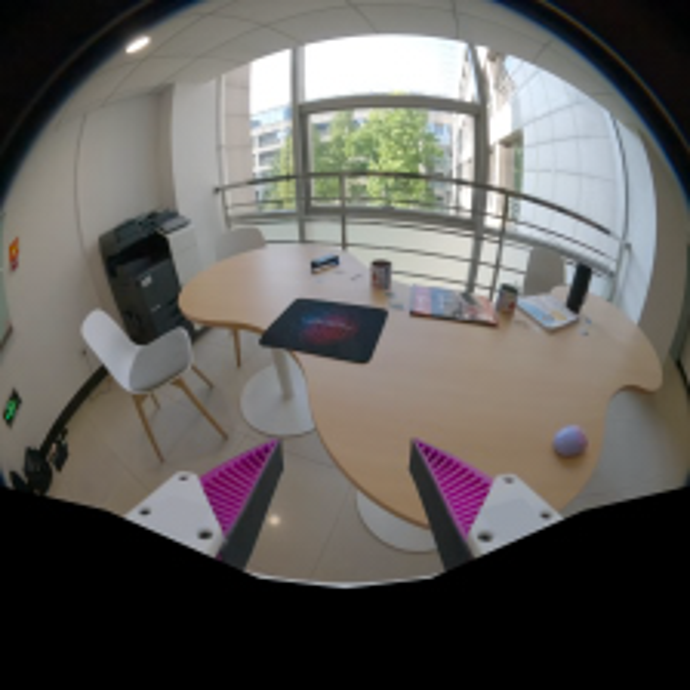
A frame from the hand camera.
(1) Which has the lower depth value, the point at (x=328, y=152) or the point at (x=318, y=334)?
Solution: the point at (x=318, y=334)
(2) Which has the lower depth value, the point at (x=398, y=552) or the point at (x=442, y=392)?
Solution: the point at (x=442, y=392)
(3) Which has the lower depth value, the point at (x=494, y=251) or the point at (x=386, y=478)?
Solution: the point at (x=386, y=478)
